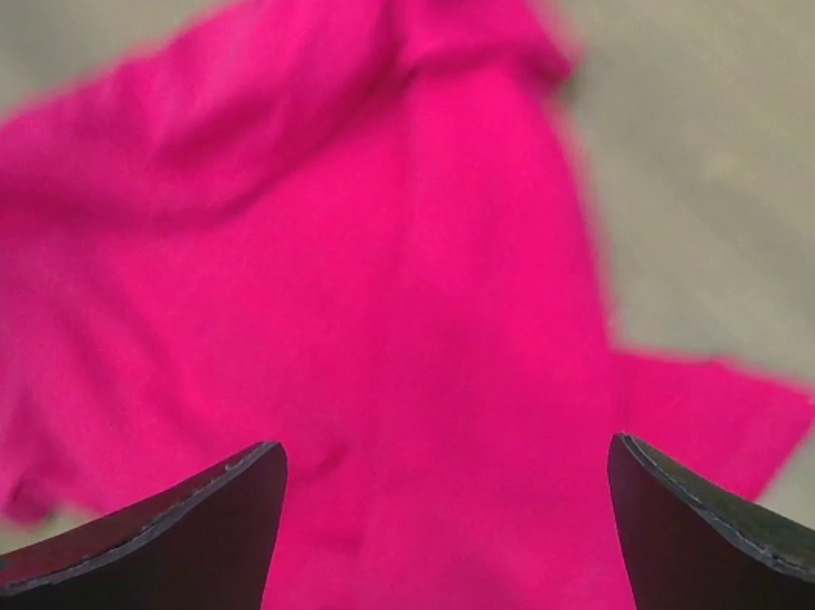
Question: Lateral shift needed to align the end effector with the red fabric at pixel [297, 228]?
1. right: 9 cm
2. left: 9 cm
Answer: 2

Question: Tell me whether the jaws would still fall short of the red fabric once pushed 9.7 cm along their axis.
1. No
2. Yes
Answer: 2

